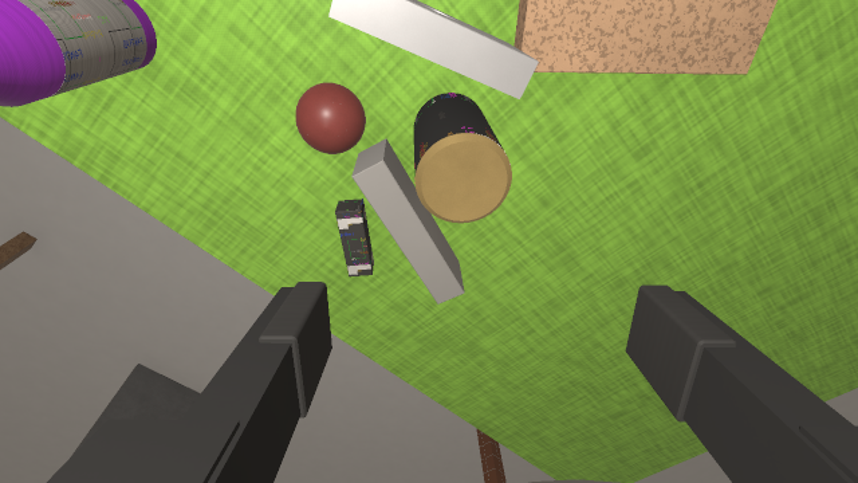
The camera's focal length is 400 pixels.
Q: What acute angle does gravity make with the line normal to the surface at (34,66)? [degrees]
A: 65
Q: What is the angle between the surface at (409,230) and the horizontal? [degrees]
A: 0
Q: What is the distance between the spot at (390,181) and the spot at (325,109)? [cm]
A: 7.6
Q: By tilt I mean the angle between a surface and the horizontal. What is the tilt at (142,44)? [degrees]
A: 90
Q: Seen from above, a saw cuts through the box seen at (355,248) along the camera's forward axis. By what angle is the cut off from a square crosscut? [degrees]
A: 86
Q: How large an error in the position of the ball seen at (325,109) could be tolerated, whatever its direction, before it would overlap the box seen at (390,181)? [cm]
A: 1.4
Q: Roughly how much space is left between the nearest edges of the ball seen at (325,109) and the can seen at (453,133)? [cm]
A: 4.2
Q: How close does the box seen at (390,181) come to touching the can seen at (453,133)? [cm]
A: 2.2
